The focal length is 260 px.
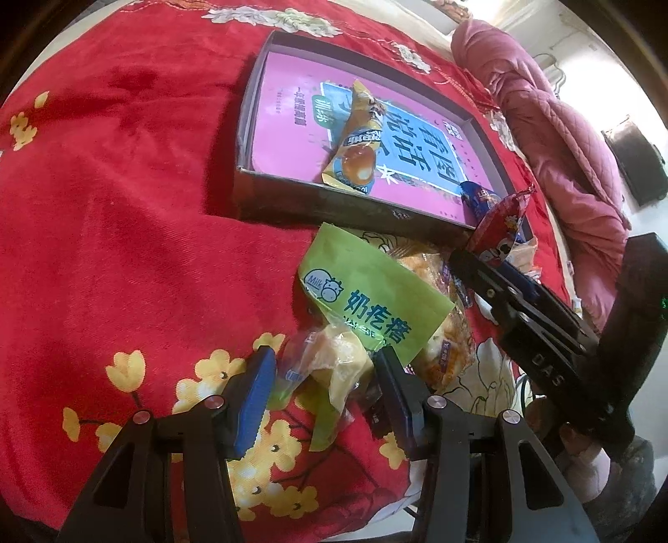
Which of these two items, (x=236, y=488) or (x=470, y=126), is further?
(x=470, y=126)

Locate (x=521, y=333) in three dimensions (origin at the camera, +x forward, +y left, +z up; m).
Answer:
(0.094, -0.090, -0.022)

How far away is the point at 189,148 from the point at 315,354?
5.38 inches

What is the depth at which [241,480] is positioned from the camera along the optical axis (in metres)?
0.081

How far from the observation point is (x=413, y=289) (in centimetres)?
11.8

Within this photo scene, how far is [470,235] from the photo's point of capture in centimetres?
16.8

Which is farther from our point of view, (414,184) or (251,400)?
(414,184)

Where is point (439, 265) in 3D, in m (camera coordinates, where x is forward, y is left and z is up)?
(0.147, -0.068, 0.013)

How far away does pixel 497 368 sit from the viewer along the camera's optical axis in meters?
0.174

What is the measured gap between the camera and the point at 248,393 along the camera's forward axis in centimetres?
7.9

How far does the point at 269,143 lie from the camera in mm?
145

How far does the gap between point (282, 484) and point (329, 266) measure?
0.105 m

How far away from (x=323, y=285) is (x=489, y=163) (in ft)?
1.007

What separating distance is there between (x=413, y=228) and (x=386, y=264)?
0.172ft

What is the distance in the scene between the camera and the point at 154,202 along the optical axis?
0.103 metres

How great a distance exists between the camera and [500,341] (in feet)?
0.339

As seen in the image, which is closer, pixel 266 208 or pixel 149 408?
pixel 149 408

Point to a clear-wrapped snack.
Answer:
(338, 368)
